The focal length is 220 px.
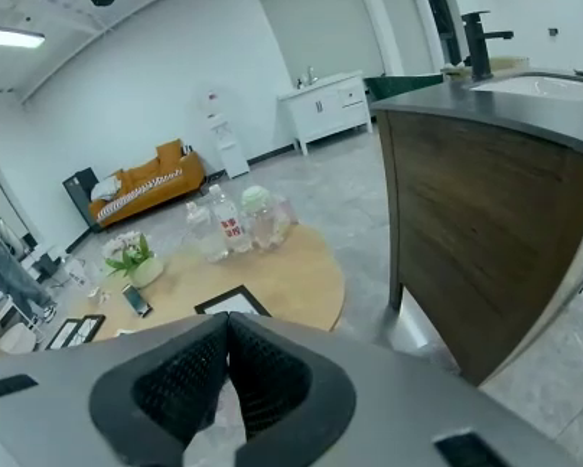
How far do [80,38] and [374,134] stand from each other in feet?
13.941

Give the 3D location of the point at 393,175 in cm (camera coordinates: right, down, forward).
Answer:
(26.9, -14.5, 55.8)

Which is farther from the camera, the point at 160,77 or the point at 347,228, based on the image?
the point at 160,77

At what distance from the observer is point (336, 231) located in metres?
1.363

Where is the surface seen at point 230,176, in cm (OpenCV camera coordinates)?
(-82.0, -78.1, 282.0)

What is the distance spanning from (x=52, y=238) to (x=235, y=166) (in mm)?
3121

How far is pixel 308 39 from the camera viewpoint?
7.908 ft

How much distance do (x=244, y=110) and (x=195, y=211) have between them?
8.680ft

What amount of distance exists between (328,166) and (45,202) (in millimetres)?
4120

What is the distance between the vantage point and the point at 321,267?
549 mm

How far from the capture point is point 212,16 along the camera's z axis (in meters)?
1.883

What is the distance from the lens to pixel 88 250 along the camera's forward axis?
223.9 centimetres

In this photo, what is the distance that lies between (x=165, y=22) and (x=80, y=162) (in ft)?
8.501

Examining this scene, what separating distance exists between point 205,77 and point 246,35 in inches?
31.03

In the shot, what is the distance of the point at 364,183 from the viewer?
5.707 feet

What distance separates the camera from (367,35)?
2534mm

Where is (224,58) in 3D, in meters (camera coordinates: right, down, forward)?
(-0.757, -2.295, 2.220)

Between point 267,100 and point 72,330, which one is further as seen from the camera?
point 267,100

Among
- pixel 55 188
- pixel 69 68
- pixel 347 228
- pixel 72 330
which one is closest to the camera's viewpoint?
pixel 72 330

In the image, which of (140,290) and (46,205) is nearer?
(140,290)

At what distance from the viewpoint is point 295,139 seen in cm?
298.5

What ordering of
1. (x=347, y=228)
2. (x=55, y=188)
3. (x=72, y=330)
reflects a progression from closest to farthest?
(x=72, y=330) < (x=347, y=228) < (x=55, y=188)

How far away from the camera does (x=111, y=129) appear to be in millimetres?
2260
